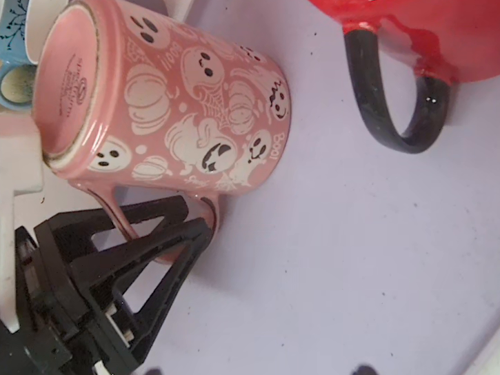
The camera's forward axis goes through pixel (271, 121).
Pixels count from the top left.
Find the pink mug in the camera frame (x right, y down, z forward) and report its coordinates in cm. [-3.0, -1.4, 22.6]
